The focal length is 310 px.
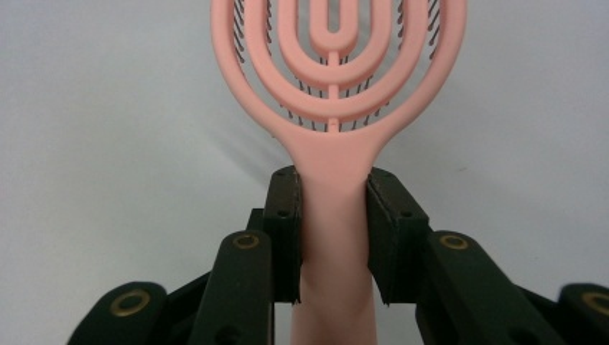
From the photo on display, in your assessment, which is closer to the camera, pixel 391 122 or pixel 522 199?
pixel 391 122

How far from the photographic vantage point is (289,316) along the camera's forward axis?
0.142 metres

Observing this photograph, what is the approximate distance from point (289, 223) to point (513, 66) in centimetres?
16.9

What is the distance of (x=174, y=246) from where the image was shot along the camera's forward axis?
158 mm

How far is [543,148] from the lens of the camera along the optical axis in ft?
0.516

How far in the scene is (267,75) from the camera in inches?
3.05

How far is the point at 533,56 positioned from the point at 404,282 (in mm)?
167

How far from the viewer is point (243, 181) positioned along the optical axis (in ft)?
0.534

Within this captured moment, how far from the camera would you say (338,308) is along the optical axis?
0.263 ft

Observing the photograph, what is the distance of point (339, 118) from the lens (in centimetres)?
7.9

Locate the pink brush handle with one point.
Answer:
[335, 214]

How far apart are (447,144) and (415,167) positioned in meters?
0.021

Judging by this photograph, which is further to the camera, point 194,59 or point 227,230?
point 194,59

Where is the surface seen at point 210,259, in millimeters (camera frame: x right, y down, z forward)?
(-46, 43, 155)

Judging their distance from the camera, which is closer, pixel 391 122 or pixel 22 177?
pixel 391 122

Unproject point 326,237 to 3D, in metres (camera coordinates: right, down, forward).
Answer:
(0.006, 0.017, 0.081)

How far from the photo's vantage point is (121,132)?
0.173 metres
